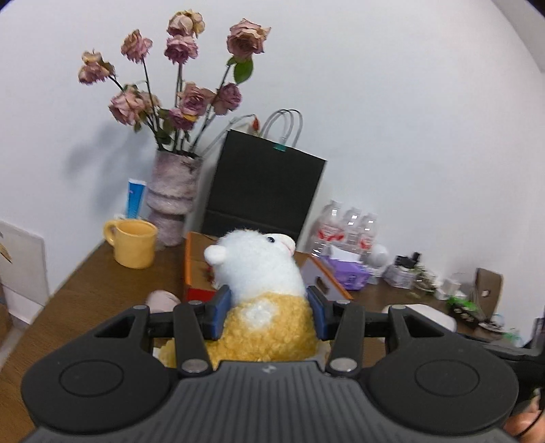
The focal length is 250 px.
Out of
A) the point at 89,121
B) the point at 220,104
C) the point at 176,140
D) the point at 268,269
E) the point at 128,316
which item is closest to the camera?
the point at 128,316

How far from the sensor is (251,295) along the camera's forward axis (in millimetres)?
129

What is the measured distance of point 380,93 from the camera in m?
0.68

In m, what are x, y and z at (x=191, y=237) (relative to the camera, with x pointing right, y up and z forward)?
(-0.183, -0.019, 0.571)

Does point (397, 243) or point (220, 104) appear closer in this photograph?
point (220, 104)

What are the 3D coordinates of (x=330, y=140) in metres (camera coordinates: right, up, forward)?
(0.178, 0.262, 0.711)

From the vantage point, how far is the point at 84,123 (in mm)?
565

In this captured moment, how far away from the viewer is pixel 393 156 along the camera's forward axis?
758 mm

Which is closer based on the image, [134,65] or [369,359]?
[369,359]

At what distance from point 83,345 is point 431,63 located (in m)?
1.11

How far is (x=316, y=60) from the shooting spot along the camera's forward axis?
0.62 m

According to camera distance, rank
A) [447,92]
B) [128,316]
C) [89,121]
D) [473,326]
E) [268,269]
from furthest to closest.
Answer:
[447,92]
[473,326]
[89,121]
[268,269]
[128,316]

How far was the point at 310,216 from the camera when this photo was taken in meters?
0.78

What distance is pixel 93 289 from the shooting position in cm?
36.4

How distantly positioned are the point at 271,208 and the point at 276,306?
0.51 meters

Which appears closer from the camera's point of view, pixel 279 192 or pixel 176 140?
pixel 176 140

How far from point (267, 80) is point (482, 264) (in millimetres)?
1401

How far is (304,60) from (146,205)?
607mm

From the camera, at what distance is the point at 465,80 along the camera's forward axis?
696mm

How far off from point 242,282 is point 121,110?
0.42 meters

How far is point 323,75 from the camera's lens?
639 mm

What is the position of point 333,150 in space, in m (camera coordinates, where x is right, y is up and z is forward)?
(0.189, 0.235, 0.722)

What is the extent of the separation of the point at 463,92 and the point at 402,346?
3.828 feet
